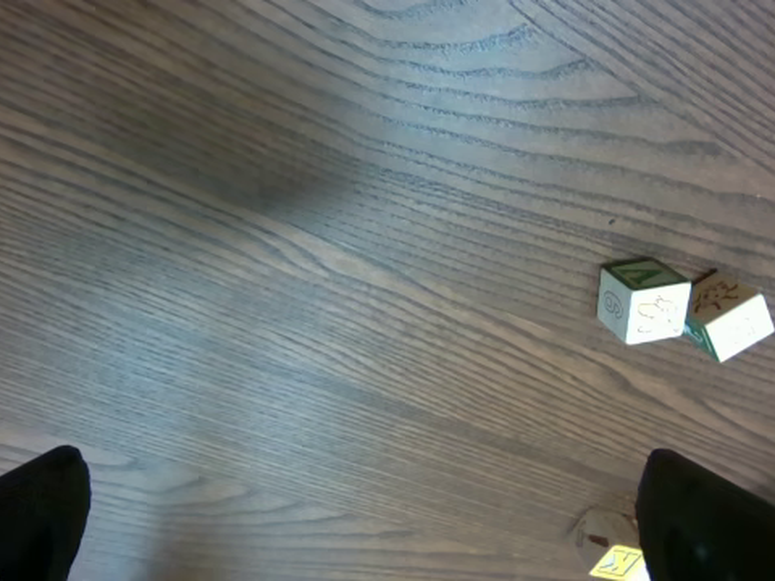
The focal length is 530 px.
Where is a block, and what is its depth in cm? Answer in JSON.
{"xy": [641, 291], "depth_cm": 24.5}
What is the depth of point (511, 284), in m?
0.27
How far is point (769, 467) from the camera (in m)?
0.36
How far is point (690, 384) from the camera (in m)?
0.32
